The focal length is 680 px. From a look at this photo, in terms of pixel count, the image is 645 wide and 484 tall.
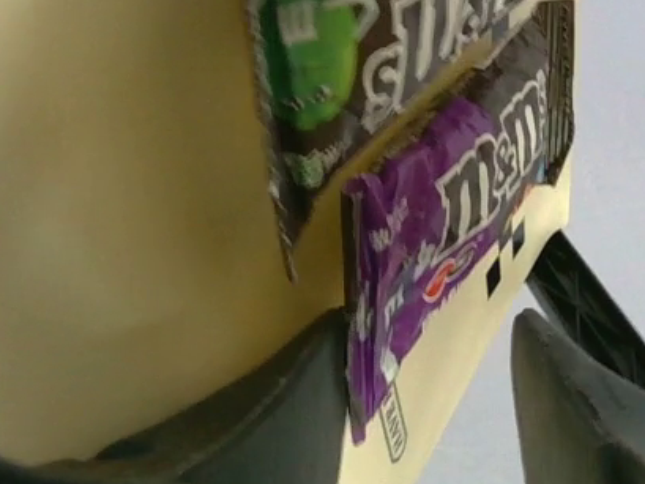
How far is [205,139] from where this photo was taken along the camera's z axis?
9.9 centimetres

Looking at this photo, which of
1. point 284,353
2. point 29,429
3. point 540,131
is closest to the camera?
point 29,429

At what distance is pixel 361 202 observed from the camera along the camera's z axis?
0.12 m

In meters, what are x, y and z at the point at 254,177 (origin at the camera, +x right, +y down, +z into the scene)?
(-0.010, -0.010, 0.109)

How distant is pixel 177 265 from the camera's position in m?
0.10

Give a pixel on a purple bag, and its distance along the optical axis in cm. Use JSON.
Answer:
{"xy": [450, 208], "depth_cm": 14.5}

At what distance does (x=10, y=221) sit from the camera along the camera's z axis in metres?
0.08

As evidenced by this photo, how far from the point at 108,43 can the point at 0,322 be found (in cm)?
3.3

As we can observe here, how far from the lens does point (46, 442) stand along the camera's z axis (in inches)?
3.57

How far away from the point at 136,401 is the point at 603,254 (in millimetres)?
379

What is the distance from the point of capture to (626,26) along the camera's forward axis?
47.5cm

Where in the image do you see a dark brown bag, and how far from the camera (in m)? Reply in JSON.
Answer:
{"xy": [387, 3], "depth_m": 0.107}

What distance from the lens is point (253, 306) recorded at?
0.12 meters

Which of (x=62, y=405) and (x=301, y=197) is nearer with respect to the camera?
(x=62, y=405)

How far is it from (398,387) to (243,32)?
0.11 meters

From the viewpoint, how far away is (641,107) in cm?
44.7

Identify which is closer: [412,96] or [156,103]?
[156,103]

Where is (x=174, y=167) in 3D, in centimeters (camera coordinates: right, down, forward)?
(-1.9, -1.0, 9.6)

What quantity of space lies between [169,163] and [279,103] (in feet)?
0.06
